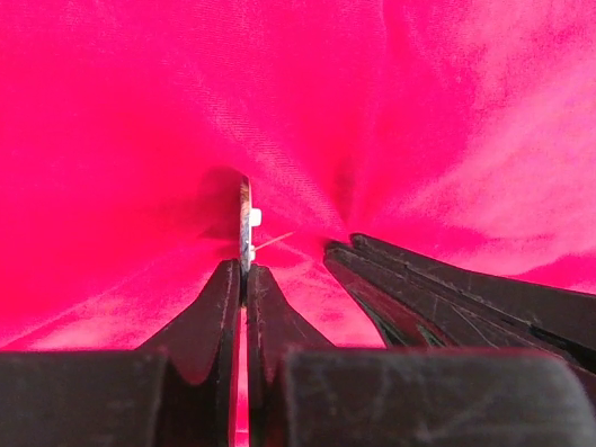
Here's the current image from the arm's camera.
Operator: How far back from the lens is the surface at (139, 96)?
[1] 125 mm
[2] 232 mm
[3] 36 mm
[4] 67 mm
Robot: 1
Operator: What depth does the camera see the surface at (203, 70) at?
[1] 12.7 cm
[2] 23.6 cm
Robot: 1
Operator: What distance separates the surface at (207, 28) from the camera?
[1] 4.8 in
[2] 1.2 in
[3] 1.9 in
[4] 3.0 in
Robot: 1
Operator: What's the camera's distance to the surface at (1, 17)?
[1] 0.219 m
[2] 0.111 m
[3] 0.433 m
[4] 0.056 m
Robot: 2
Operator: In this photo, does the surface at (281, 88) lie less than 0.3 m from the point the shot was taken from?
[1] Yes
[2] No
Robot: 1
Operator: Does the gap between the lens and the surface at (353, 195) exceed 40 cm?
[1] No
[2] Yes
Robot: 1
